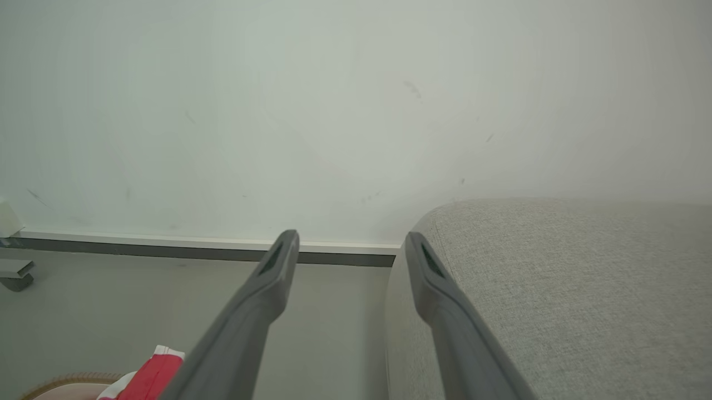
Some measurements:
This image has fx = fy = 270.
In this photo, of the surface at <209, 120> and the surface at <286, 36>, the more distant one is the surface at <209, 120>.
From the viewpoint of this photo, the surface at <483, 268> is 25 centimetres away.
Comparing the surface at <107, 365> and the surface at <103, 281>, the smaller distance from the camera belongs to the surface at <107, 365>.
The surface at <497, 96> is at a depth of 49 centimetres.
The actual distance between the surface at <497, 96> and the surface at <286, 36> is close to 39 centimetres.
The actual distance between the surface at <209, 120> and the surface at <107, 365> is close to 51 centimetres.
